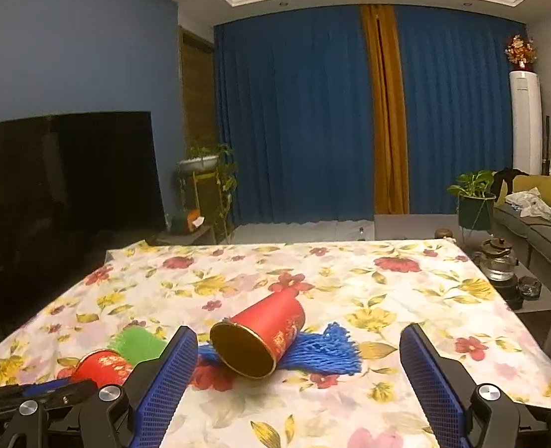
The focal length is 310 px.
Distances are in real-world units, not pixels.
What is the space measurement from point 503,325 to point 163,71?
8.714 ft

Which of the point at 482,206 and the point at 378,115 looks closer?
the point at 482,206

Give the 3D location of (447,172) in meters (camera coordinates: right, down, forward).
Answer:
(1.792, -0.585, 2.870)

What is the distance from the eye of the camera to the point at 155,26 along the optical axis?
2008mm

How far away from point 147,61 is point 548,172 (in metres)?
3.892

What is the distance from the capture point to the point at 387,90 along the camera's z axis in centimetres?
283.8

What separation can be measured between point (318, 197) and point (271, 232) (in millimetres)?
635

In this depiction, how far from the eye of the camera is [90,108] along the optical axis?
147.3 centimetres

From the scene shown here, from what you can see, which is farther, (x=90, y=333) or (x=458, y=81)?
(x=458, y=81)

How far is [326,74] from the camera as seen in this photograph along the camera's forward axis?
2.944 m

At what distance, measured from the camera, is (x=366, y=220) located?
3.174m

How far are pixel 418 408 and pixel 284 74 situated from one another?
3.339 m

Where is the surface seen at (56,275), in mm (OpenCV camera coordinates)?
(-987, 203, 1113)

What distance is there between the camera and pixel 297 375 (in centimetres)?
27.7

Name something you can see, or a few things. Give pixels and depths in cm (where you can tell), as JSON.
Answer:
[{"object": "flowered table", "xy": [349, 425], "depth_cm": 20.7}, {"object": "blue foam net", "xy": [329, 350]}, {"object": "large TV", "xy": [50, 196], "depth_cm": 109.3}]

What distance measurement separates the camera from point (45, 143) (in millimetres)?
1038

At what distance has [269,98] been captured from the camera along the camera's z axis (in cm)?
314.2

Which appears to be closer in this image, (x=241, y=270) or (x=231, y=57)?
(x=241, y=270)
